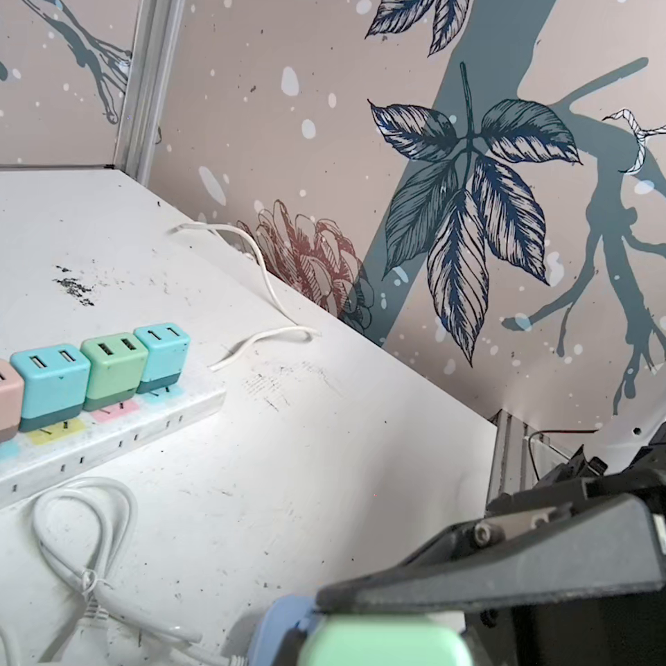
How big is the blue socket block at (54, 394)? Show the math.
Physical size ~ 4.9 cm
Edge pixels: (48, 347), (58, 422)
Size in pixels = sqrt((58 - 48)**2 + (422 - 347)**2) = 76 px
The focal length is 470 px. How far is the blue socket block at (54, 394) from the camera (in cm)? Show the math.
Depth = focal length * physical size / size in pixels = 470 * 4.9 / 76 = 30.3 cm
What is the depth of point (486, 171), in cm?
62.2
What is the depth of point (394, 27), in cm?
59.0
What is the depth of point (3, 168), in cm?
62.6
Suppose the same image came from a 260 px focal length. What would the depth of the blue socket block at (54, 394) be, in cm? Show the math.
Depth = focal length * physical size / size in pixels = 260 * 4.9 / 76 = 16.8 cm
